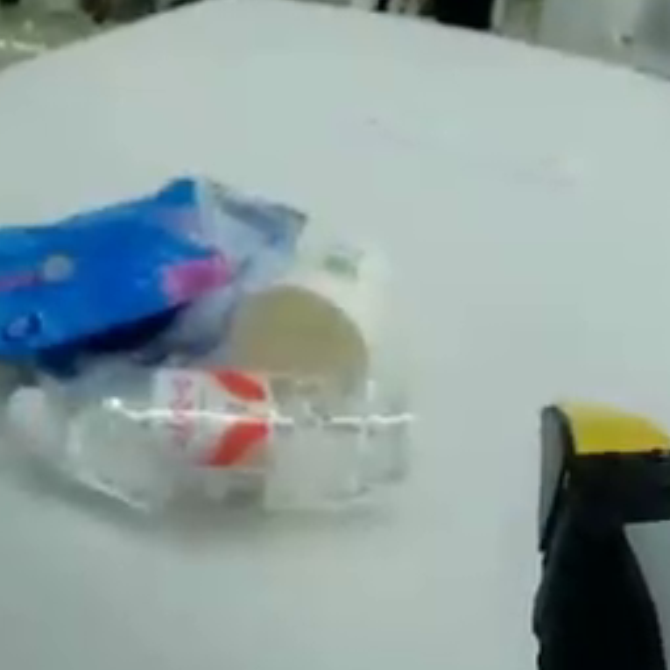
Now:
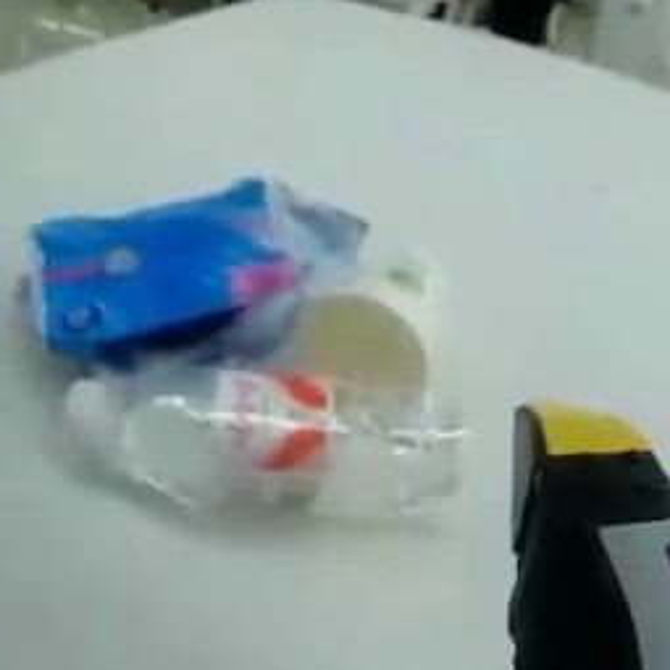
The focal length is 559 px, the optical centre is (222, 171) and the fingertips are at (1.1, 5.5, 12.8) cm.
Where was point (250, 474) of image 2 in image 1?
[194, 472]
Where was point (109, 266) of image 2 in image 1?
[45, 274]
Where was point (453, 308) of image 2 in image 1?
[394, 293]
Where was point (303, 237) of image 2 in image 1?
[242, 233]
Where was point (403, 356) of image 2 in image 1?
[341, 344]
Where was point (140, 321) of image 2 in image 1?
[79, 326]
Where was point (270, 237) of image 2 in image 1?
[201, 234]
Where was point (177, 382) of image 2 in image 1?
[118, 384]
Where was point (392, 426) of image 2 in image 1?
[333, 415]
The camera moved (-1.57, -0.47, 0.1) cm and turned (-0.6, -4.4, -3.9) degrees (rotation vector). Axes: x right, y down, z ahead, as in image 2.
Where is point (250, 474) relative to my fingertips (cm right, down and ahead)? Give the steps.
Same point in image 1: (194, 472)
Lens distortion: too large to triangulate
Depth ≈ 19.8 cm
Right of the camera ≈ 1.1 cm
Down from the camera ≈ 12.0 cm
From the fingertips = (right, down, depth) - fingertips = (1.1, 12.0, 19.8) - (1.1, 5.5, 12.8) = (0.0, 6.5, 7.0) cm
Between the fingers? no
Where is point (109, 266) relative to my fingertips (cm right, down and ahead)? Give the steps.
Same point in image 1: (45, 274)
Lens distortion: too large to triangulate
Depth ≈ 28.7 cm
Right of the camera ≈ -6.0 cm
Down from the camera ≈ 5.0 cm
From the fingertips = (right, down, depth) - fingertips = (-6.0, 5.0, 28.7) - (1.1, 5.5, 12.8) = (-7.1, -0.5, 15.9) cm
Between the fingers? no
